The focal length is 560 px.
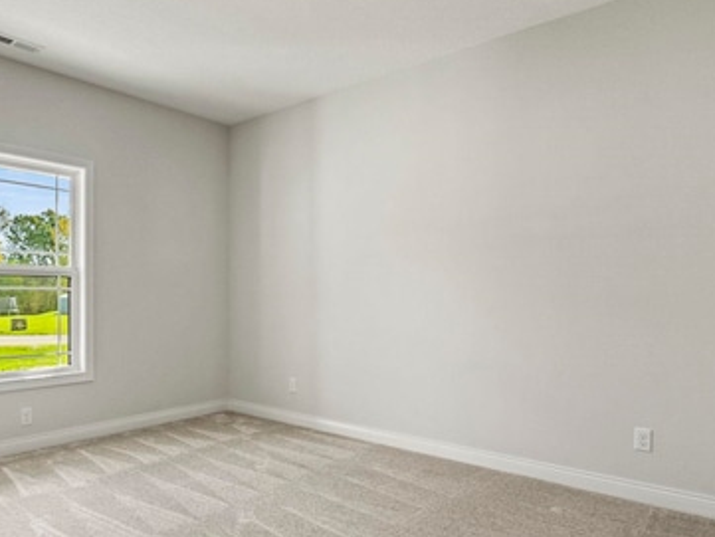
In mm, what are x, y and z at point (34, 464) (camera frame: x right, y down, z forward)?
(-2115, 1283, 3374)

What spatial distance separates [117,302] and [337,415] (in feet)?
6.53

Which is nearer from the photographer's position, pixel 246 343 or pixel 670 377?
pixel 670 377

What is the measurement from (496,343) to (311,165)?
83.0 inches

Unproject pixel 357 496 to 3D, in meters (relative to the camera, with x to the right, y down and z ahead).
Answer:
(-0.02, 1.28, 3.12)

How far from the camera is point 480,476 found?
3.53m

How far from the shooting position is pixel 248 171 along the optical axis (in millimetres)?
5206

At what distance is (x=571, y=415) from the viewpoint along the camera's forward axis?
3451mm

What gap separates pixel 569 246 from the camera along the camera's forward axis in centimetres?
353

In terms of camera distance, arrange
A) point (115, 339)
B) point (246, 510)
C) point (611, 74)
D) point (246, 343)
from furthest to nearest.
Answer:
point (246, 343)
point (115, 339)
point (611, 74)
point (246, 510)

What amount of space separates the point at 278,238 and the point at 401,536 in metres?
2.93

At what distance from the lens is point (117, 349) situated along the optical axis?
169 inches

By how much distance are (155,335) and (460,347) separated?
98.7 inches

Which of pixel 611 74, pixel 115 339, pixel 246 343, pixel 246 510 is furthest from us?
pixel 246 343

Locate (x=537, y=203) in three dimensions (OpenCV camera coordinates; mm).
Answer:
(1067, -386, 3645)

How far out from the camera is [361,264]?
4430 mm

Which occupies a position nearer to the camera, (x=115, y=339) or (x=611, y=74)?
(x=611, y=74)

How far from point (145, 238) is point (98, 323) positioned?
825 mm

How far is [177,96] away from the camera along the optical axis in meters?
4.54

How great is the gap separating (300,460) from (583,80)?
291 cm

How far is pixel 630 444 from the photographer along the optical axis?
10.7ft

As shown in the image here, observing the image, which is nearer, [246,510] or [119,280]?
[246,510]

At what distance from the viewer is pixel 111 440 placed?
4.00 meters
